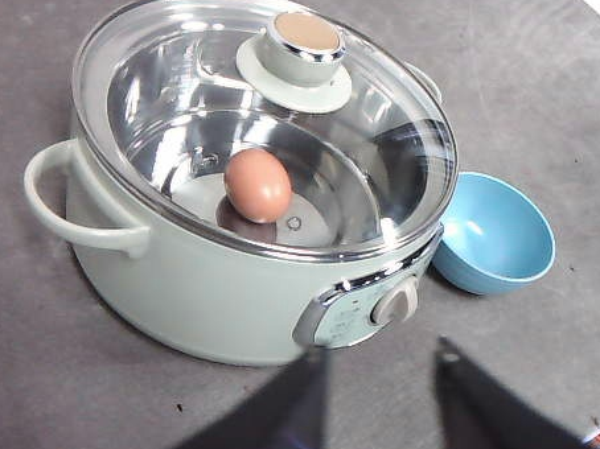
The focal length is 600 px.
<question>After a horizontal flip of this frame, like a selfie preview, where would the lid appear: left or right? Return JSON.</question>
<answer>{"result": "right"}</answer>
<question>Would you advise leaving a smaller empty area for the egg seen at (257, 180) than for the lid on a desk? Return JSON.</question>
<answer>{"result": "yes"}</answer>
<question>If the left half of the photo were blacked out, could you still see the lid? Return JSON.</question>
<answer>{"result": "no"}</answer>
<question>If the left arm grips the lid across its width and the right arm grips the egg seen at (257, 180) the same way, which arm's gripper is open narrower, left arm or right arm? Return JSON.</question>
<answer>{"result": "right arm"}</answer>
<question>After mirroring the image top-to-bottom, which would appear higher, the lid or the egg seen at (257, 180)? Return JSON.</question>
<answer>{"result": "the egg"}</answer>
